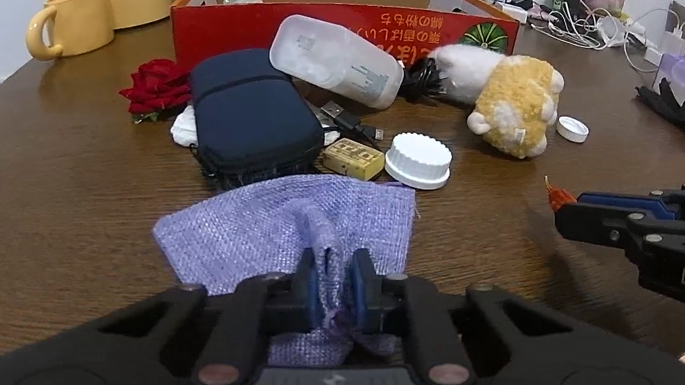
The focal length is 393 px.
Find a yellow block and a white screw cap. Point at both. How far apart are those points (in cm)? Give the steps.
Yellow block: at (354, 160), depth ≈ 22.5 cm
White screw cap: at (418, 162), depth ≈ 22.2 cm
Difference across the image ≈ 3.7 cm
Depth difference = 22.5 − 22.2 = 0.3 cm
Straight-line distance = √(difference across the image² + depth difference²) = √(3.7² + 0.3²) = 3.7 cm
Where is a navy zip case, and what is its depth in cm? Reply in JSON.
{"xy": [250, 114], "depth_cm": 22.2}
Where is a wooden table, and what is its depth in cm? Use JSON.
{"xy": [45, 209], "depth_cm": 18.8}
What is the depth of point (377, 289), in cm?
10.8
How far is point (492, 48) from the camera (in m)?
0.354
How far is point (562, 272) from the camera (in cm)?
17.8
